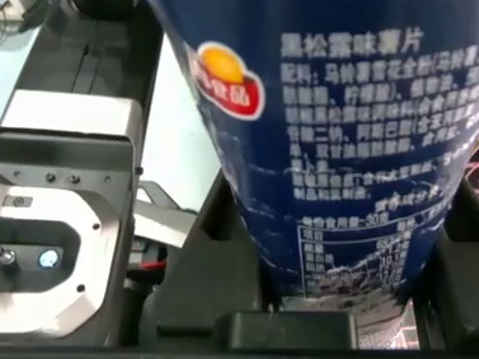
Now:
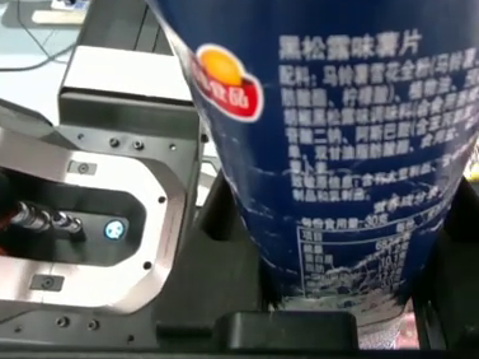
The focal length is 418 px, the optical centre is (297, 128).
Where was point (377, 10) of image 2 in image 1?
on the gripper
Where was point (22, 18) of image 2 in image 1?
out of view
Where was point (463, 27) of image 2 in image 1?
on the gripper
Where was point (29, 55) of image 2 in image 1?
out of view
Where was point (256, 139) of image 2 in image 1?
on the gripper
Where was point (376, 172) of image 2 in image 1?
on the gripper
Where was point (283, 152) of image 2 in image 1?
on the gripper
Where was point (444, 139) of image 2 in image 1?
on the gripper
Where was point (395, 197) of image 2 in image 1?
on the gripper
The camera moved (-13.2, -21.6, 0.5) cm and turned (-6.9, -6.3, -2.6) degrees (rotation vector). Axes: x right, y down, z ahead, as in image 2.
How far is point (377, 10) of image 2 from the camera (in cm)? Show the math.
Same point in image 1: it moves with the camera, so can't triangulate
Estimated depth ≈ 4.2 cm
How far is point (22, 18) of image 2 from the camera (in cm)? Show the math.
Same point in image 1: out of view, so can't triangulate
Estimated depth ≈ 145.7 cm
